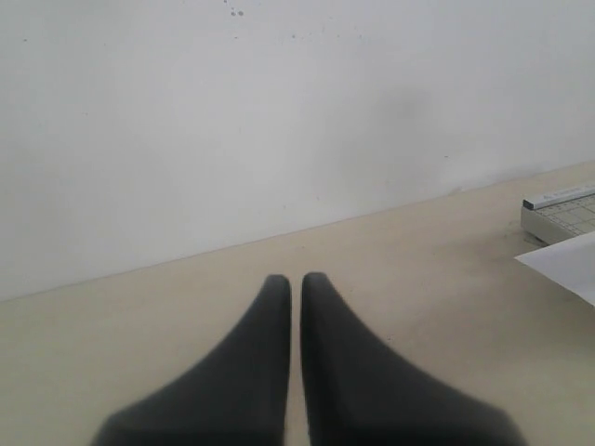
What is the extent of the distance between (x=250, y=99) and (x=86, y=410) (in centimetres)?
41.0

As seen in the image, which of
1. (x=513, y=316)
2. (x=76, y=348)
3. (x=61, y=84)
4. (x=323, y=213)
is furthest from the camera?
(x=323, y=213)

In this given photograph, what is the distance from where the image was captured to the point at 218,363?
2.84 inches

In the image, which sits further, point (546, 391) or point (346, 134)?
point (346, 134)

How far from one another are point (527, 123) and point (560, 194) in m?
0.170

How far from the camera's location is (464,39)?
0.636 meters

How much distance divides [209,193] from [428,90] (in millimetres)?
352

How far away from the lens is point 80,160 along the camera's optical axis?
60.4cm

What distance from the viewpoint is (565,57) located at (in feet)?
2.212

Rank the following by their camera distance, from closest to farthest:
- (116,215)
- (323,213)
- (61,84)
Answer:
1. (61,84)
2. (116,215)
3. (323,213)

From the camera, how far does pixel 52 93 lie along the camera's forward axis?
567 mm

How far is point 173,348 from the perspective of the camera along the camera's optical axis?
49.3 cm

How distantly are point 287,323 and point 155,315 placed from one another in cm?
50.6

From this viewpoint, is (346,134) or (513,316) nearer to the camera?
(513,316)

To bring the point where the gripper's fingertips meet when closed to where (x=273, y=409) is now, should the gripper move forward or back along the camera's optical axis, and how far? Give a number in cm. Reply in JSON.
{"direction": "back", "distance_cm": 6.4}

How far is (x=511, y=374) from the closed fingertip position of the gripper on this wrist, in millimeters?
358

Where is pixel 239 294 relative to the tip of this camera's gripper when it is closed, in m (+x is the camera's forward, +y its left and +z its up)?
(0.445, 0.065, -0.087)

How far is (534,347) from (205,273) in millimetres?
402

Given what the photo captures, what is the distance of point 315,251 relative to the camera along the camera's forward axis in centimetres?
62.9

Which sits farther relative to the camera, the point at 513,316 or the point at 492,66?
the point at 492,66

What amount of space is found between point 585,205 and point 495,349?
0.860 ft

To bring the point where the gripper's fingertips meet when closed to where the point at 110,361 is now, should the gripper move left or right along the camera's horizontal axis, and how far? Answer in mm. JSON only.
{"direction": "left", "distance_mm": 196}

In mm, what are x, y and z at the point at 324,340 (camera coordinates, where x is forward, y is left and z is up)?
(81, -6, -25)

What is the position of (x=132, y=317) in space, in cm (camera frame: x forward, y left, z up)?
(55.8, 19.6, -14.2)

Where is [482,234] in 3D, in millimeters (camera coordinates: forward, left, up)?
(605, -256, -43)

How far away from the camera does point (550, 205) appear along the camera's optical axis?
0.573m

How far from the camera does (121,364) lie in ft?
1.586
